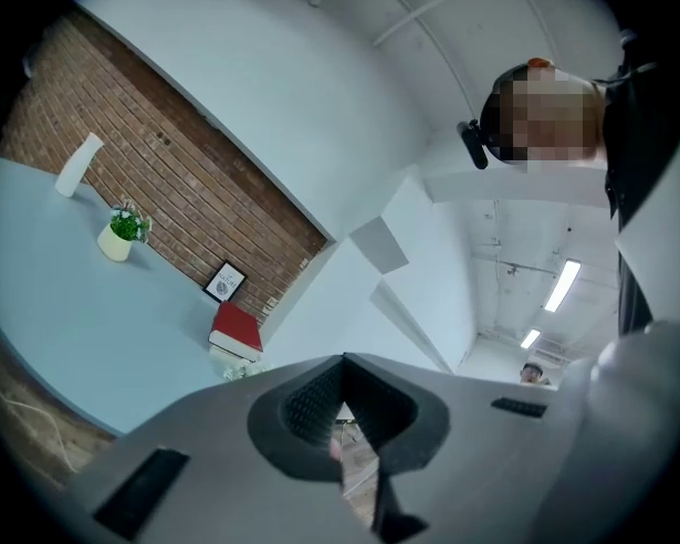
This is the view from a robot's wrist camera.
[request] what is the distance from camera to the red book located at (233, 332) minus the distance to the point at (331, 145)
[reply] roughly -0.361 metres
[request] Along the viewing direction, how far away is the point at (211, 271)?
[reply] roughly 0.768 metres
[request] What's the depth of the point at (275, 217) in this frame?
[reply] roughly 0.905 metres
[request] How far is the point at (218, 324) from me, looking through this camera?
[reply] roughly 0.447 metres
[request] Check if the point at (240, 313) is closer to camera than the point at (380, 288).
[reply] yes
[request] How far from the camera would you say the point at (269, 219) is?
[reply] roughly 0.886 metres
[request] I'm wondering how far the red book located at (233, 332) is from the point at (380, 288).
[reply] roughly 1.232 metres
